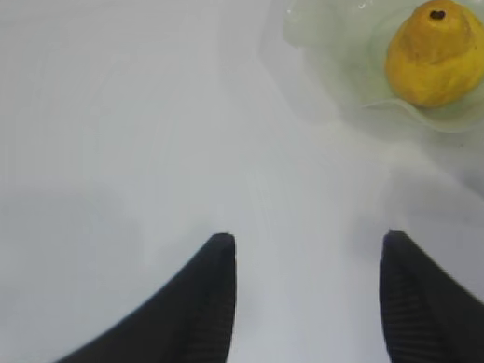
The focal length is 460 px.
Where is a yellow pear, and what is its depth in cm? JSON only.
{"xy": [438, 51], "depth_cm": 29.5}
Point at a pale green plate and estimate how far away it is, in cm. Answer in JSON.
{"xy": [344, 10], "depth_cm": 38.9}
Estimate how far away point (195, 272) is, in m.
0.095
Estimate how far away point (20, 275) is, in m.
0.319
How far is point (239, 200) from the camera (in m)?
0.329
